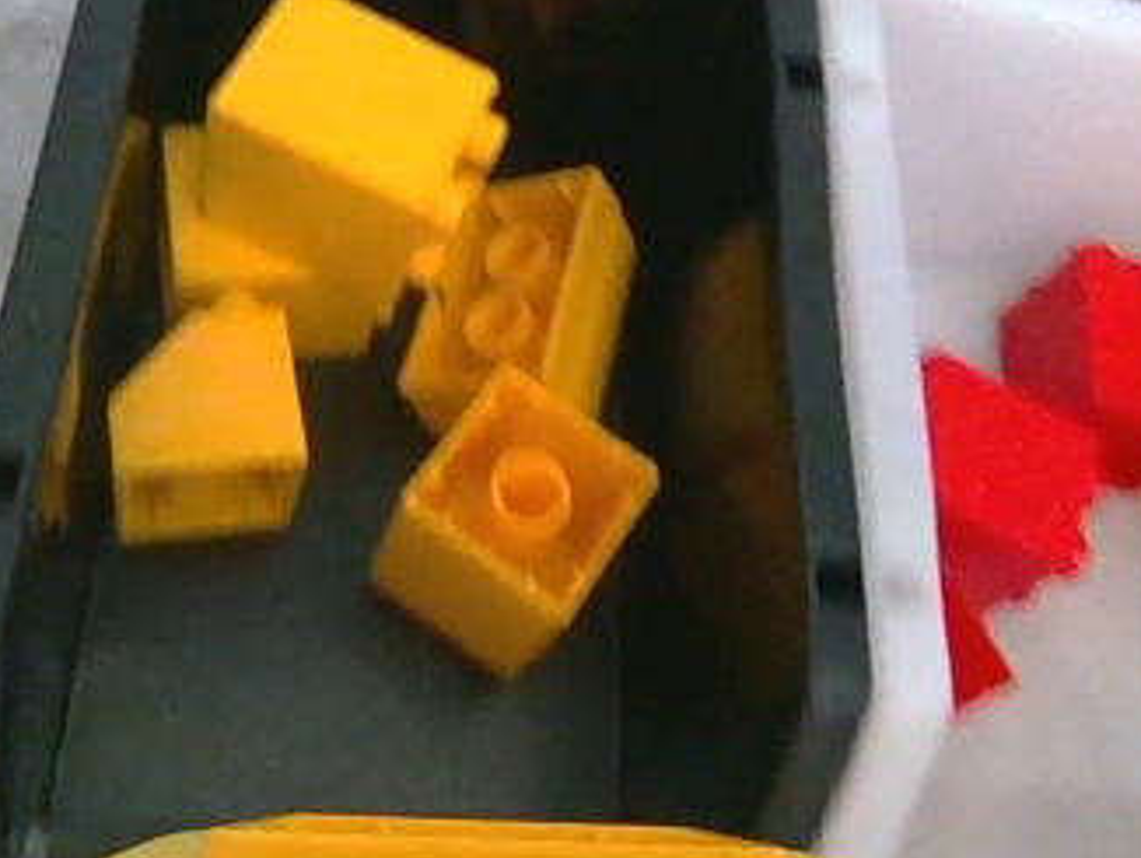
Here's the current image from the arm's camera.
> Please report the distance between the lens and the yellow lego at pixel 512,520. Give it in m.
around 0.219m
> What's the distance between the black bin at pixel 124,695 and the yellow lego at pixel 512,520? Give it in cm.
around 7.5cm
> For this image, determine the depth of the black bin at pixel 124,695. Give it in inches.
around 9.3in
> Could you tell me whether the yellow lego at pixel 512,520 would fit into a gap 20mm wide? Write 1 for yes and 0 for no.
0
